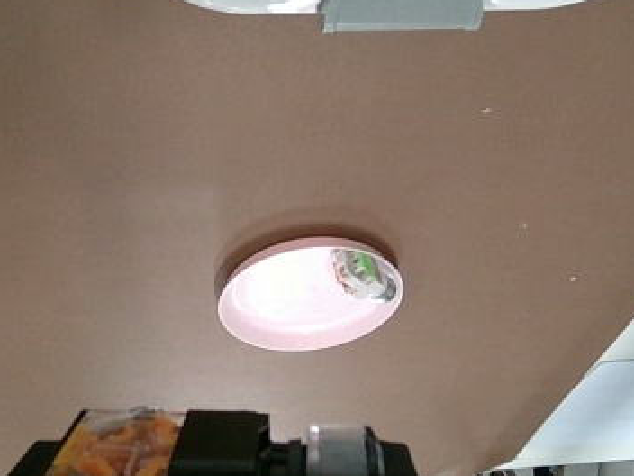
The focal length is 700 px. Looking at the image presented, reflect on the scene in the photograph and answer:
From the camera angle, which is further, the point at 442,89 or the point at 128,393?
the point at 128,393

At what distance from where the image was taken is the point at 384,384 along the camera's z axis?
0.907 meters

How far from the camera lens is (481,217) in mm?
651

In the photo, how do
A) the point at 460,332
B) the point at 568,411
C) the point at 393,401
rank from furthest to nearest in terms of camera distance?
the point at 568,411
the point at 393,401
the point at 460,332

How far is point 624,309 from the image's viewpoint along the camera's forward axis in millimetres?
833

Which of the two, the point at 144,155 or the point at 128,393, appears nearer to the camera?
the point at 144,155

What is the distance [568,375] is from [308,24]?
694 millimetres

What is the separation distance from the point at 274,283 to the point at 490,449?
0.654m

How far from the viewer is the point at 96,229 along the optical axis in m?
0.586

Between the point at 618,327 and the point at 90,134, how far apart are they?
666mm

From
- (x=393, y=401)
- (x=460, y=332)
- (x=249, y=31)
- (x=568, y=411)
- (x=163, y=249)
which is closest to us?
(x=249, y=31)

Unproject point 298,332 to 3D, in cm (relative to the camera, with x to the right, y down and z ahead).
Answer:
(-2.1, 10.0, 74.1)

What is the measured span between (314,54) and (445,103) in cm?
11.5

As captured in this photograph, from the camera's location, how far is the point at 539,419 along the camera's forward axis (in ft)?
3.545

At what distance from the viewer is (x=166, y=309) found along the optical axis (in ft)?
2.290

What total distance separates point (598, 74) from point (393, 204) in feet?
0.622

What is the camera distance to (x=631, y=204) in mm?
670

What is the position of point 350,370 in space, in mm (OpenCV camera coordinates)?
(39, 161, 861)

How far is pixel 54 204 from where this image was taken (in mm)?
553

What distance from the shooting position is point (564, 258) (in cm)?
72.8

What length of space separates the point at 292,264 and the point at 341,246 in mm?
50

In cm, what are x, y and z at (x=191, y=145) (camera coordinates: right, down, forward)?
(-9.5, -7.0, 52.3)
